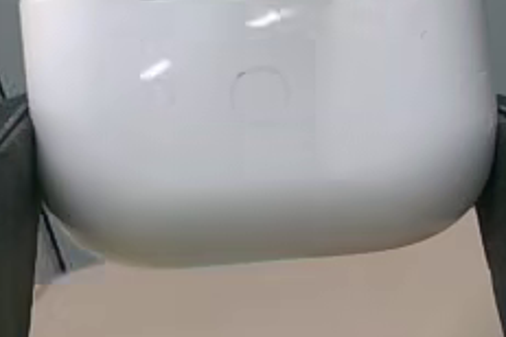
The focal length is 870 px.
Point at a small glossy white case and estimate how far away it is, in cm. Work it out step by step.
Position in the image: (255, 42)
Edge pixels: (29, 86), (485, 41)
Size in pixels = √((485 - 29)² + (86 - 41)²) = 458 px
Physical size ≈ 4.9 cm
Distance = focal length × physical size / size in pixels = 870 × 4.9 / 458 = 9.3 cm
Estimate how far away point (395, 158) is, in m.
0.087
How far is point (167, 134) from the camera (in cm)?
9.0
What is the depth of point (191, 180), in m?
0.089
